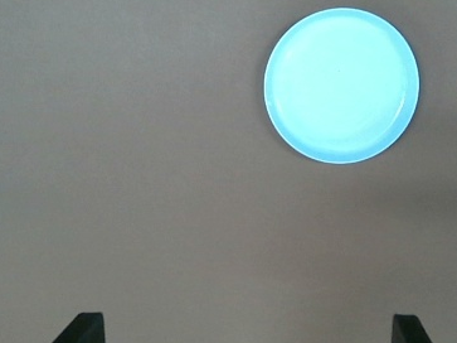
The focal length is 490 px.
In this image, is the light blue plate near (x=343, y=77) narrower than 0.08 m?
Nope.
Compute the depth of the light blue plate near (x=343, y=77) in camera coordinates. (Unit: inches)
Around 23.7 in.
